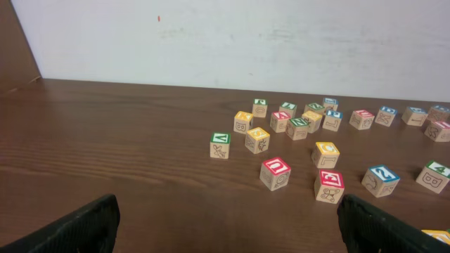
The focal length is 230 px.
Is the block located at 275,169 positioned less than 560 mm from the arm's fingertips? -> Yes.
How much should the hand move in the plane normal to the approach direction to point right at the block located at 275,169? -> 68 mm to the right / 118 mm down.
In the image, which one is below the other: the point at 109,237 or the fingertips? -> The point at 109,237.
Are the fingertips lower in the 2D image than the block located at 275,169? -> Yes.
